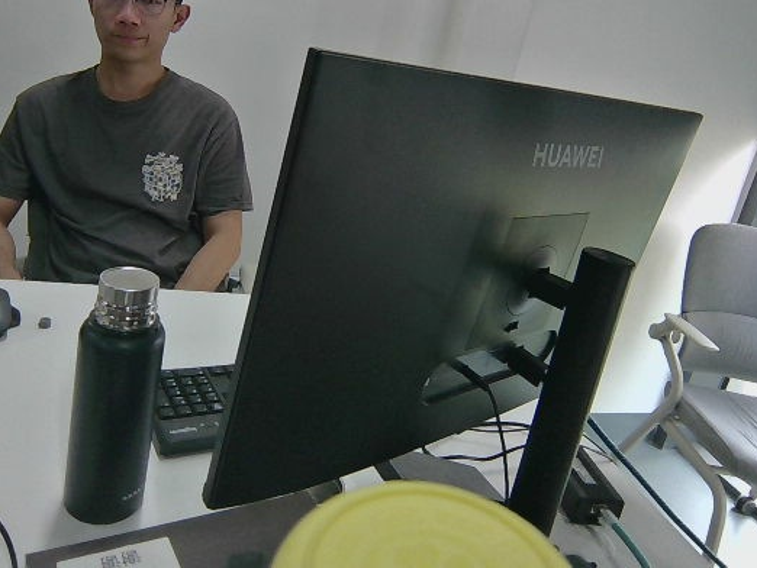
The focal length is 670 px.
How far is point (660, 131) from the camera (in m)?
0.645
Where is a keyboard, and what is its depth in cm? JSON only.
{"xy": [190, 404], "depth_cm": 75.5}
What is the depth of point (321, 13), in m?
2.222
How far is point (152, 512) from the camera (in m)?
0.620
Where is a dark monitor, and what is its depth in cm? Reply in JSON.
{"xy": [435, 187], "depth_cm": 44.6}
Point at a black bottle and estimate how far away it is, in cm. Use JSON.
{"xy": [119, 358], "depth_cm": 54.7}
